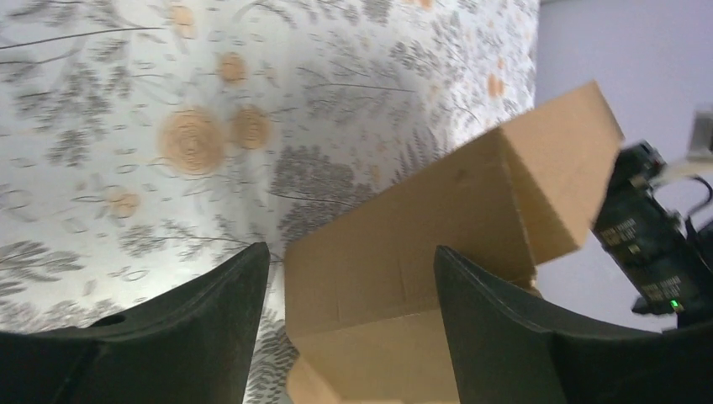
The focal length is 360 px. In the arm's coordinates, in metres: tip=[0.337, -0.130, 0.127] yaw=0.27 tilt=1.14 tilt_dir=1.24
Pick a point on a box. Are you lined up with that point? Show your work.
Box: pixel (501, 202)
Where the gripper would land if lowered vertically: (207, 232)
Offset right in the picture ≈ 0.031 m
Offset up in the picture ≈ 0.021 m
Picture right, in the arm's axes = (cos(yaw), sin(yaw)) = (cos(0.27), sin(0.27)) = (0.964, 0.267)
Picture up, in the arm's axes = (-sin(yaw), cos(yaw)) = (-0.267, 0.964)
Move = offset right × picture right + offset up × picture up = 0.031 × (0.964, 0.267) + 0.021 × (-0.267, 0.964) = (0.024, 0.029) m
New position = tip + move = (0.337, -0.130) + (0.024, 0.029) = (0.361, -0.101) m
Length of the move = √(0.024² + 0.029²) = 0.038 m
Lined up (within 0.02 m)? 0.038 ≥ 0.02, so no
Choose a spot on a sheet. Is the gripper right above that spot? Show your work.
Sheet: pixel (211, 119)
Where the gripper would land if lowered vertically: (207, 232)
Offset right in the picture ≈ 0.001 m
Offset up in the picture ≈ 0.069 m
Picture right, in the arm's axes = (cos(yaw), sin(yaw)) = (cos(0.27), sin(0.27)) = (0.964, 0.267)
Picture up, in the arm's axes = (-sin(yaw), cos(yaw)) = (-0.267, 0.964)
Move = offset right × picture right + offset up × picture up = 0.001 × (0.964, 0.267) + 0.069 × (-0.267, 0.964) = (-0.017, 0.067) m
New position = tip + move = (0.337, -0.130) + (-0.017, 0.067) = (0.320, -0.063) m
Length of the move = √((-0.017)² + 0.067²) = 0.069 m
Lined up (within 0.02 m)? 0.069 ≥ 0.02, so no
